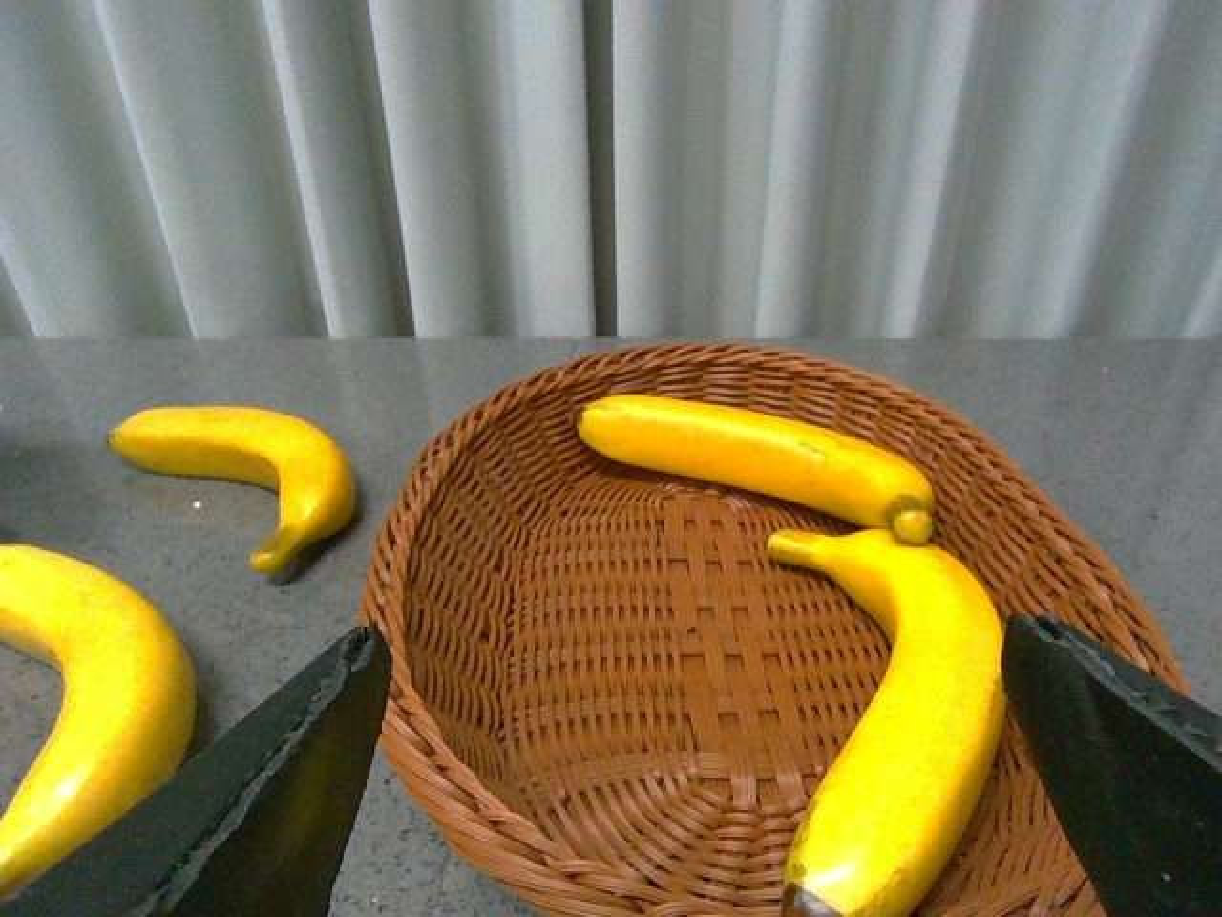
How wide is the long banana near [833, 472], for grasping purposes?

Roughly 3.7 centimetres.

Give me a length estimate for the long banana near [833, 472].

Roughly 17.5 centimetres.

So how far is the long banana near [833, 472] from the wicker basket near [625, 696]?

Roughly 14.5 centimetres.

